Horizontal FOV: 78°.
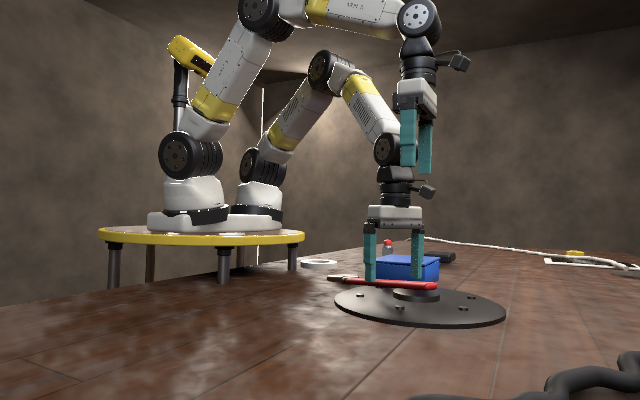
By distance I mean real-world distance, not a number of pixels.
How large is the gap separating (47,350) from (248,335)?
242 mm

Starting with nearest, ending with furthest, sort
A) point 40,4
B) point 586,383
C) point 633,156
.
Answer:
1. point 586,383
2. point 40,4
3. point 633,156

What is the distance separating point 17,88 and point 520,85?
3730 mm

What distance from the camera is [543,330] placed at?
62.1 cm

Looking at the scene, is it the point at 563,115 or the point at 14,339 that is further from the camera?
the point at 563,115

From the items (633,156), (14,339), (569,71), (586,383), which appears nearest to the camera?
(586,383)

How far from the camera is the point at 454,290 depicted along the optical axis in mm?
864

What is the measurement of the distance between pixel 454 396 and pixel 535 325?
41.7 cm

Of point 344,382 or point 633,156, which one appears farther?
point 633,156

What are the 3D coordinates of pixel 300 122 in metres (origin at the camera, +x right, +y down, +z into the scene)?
(-0.056, -0.222, 1.129)

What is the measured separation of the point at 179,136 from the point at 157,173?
2705 millimetres

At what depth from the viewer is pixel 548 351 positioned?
0.523m

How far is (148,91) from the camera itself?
3.344 metres

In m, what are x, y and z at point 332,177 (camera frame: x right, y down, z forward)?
(0.132, -0.237, 4.157)

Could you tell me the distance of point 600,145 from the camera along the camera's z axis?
3.082 meters

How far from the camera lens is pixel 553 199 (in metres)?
3.214

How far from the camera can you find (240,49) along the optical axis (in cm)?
87.9

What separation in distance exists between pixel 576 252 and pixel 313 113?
1.468 m

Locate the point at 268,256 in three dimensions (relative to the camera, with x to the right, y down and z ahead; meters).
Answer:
(-0.586, 0.643, 4.491)

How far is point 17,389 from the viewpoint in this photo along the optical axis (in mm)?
374

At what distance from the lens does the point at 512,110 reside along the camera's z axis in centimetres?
338.3

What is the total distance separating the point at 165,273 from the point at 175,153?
9.381 feet
